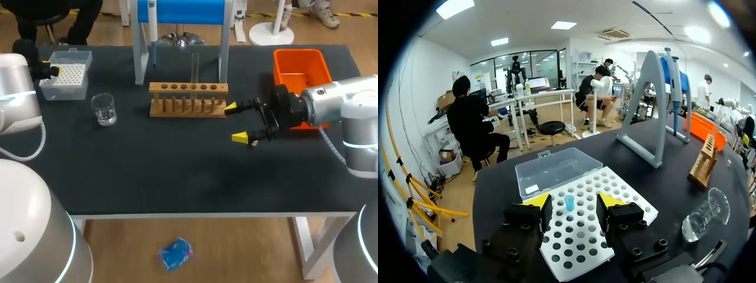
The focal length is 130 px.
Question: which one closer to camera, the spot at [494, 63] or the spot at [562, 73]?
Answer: The nearer one is the spot at [494, 63].

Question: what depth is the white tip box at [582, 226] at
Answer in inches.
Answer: 4.3 inches from the camera.

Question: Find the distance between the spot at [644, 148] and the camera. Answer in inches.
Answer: 12.3 inches or so.

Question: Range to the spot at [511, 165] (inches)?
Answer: The spot at [511, 165] sits about 11.2 inches away.

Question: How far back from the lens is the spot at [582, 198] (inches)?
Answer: Depth: 5.4 inches.

